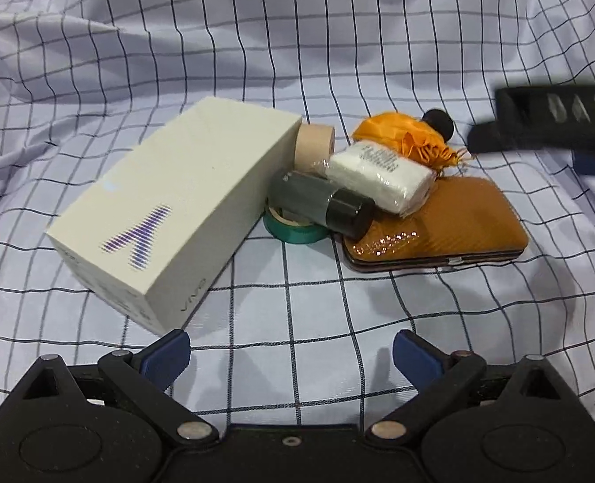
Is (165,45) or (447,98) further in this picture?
(447,98)

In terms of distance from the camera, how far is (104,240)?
0.153 m

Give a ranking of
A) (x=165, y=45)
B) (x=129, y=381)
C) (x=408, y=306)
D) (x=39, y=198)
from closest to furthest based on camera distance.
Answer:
(x=129, y=381) → (x=408, y=306) → (x=39, y=198) → (x=165, y=45)

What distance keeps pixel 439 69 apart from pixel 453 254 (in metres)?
0.274

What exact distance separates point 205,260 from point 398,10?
37.0cm

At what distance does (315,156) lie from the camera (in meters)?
0.229

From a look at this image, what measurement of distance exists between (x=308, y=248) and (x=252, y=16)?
281 millimetres

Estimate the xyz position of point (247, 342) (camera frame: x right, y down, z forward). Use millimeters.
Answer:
(-28, 57, 180)

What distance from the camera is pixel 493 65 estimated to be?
13.11 inches

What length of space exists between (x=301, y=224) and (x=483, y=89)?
33.2 centimetres

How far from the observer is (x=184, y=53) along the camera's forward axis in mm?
305

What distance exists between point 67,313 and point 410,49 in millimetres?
440

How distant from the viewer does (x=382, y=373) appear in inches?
6.39

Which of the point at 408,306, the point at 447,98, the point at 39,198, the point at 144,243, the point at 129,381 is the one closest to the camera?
the point at 129,381

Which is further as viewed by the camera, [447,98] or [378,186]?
[447,98]

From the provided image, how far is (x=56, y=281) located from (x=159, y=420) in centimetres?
20.1

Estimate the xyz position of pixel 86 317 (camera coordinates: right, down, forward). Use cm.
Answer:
(-13.8, 4.9, 18.0)

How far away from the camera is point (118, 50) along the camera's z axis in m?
0.281

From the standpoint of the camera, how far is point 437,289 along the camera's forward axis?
0.644ft

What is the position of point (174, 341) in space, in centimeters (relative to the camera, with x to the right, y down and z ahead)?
(-4.9, 3.9, 11.9)

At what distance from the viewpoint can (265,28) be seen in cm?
32.2

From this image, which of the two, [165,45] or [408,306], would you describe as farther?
[165,45]

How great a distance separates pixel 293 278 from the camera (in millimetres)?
210
